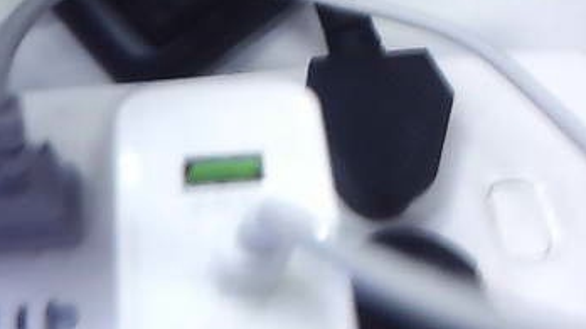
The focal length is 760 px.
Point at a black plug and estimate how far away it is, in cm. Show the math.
Position in the image: (388, 100)
Edges: (354, 209), (387, 52)
Size in pixels = √((387 - 354)² + (209 - 52)²) = 160 px
Actual size ≈ 3.7 cm
Depth = focal length · actual size / size in pixels = 760 · 3.7 / 160 = 17.6 cm
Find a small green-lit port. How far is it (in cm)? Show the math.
Position in the image: (214, 167)
Edges: (184, 172), (261, 168)
Size in pixels = √((261 - 184)² + (172 - 168)²) = 77 px
Actual size ≈ 1.1 cm
Depth = focal length · actual size / size in pixels = 760 · 1.1 / 77 = 10.9 cm
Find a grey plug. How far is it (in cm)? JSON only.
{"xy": [17, 204], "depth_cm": 16.3}
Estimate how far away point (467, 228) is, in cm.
17.8
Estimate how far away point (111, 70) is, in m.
0.219
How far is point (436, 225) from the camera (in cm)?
17.9
